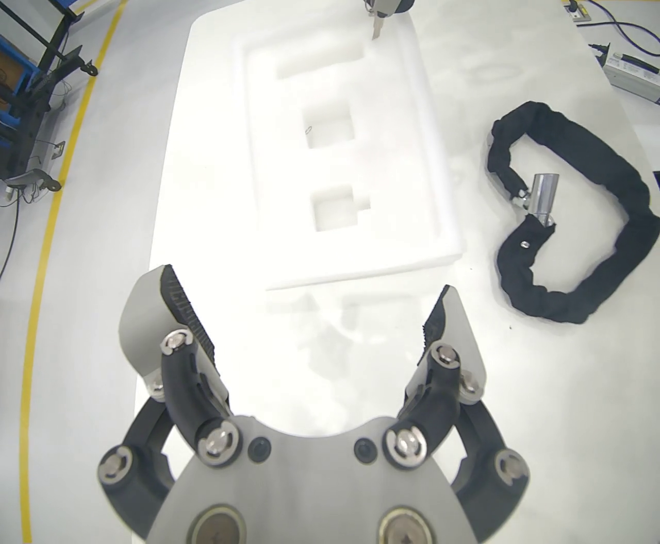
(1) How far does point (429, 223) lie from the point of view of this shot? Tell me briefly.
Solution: Point (429, 223) has a depth from the camera of 8.6 inches.
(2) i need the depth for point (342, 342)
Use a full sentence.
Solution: In this image, the depth of point (342, 342) is roughly 9.9 inches.
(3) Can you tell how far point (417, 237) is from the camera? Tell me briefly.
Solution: Measured from the camera, point (417, 237) is 8.7 inches away.
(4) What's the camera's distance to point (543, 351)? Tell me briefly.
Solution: The camera depth at point (543, 351) is 8.4 inches.
